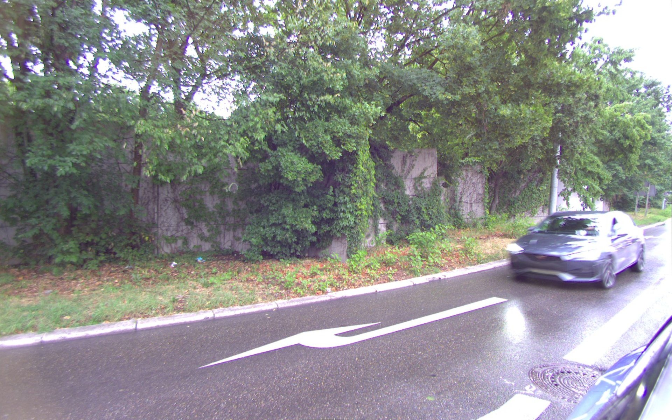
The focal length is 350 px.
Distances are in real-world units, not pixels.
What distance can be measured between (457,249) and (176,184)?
308 inches

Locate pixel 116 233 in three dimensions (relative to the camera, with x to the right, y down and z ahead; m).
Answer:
(-5.40, 0.66, 8.74)

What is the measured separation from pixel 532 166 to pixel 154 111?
1666 cm

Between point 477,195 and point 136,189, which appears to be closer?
point 136,189

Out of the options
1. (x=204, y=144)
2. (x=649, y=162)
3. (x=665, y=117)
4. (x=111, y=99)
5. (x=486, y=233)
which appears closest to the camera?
(x=111, y=99)

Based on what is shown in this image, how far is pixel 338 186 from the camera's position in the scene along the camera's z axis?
817cm

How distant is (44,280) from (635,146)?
30.9m

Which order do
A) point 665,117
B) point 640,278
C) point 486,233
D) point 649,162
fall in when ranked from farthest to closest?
point 665,117, point 649,162, point 486,233, point 640,278

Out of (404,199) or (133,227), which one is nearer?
(133,227)

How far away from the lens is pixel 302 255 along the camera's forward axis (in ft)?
30.0

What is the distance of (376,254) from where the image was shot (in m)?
8.73

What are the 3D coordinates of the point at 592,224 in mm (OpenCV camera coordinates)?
(6818, 457, 9089)

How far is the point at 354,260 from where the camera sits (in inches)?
295

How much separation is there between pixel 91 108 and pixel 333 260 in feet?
16.0

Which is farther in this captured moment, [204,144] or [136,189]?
[136,189]

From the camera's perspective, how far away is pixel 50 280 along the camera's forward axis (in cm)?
615

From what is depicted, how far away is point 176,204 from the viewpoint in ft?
29.3

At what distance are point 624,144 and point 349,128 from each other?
25688 mm

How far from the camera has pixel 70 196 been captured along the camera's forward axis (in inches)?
239

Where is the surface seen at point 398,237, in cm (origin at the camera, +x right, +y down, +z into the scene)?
(223, 103, 1162)

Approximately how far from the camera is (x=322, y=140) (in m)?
6.94

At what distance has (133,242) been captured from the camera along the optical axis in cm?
789

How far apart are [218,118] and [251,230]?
253 cm
